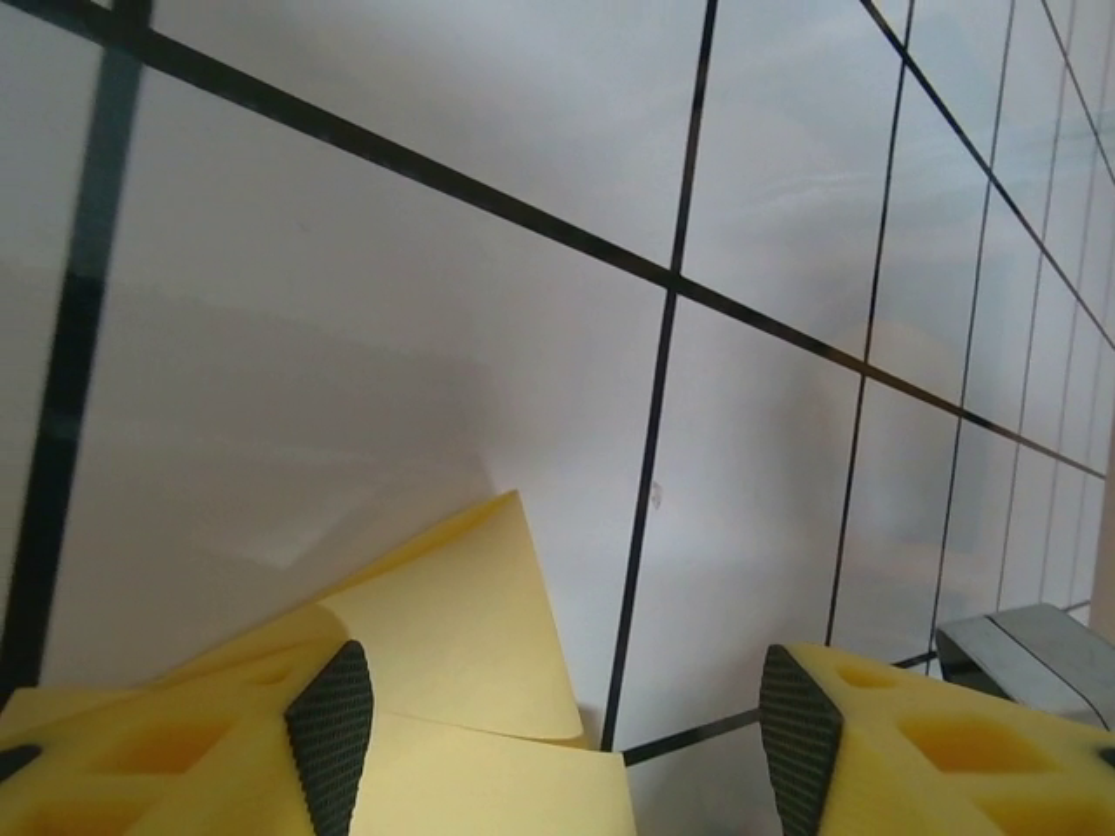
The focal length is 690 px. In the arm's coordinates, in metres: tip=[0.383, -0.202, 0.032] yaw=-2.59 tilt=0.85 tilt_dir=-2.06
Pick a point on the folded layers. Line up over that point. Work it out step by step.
Folded layers: pixel (455, 643)
Where the gripper would land: (463, 628)
Offset right in the picture ~ -0.001 m
Offset up in the picture ~ -0.002 m
Picture right, in the arm's axes = (cos(yaw), sin(yaw)) = (cos(-2.59), sin(-2.59)) = (-0.852, -0.524)
Picture up, in the arm's axes = (-sin(yaw), cos(yaw)) = (0.524, -0.852)
Move = offset right * picture right + offset up * picture up = -0.001 * (-0.852, -0.524) + (-0.002) * (0.524, -0.852) = (0.000, 0.002) m
New position = tip + move = (0.383, -0.202) + (0.000, 0.002) = (0.383, -0.200) m
Length of the move = sqrt(0.000**2 + 0.002**2) = 0.002 m
Already lined up (within 0.02 m)? 0.002 < 0.02, so yes
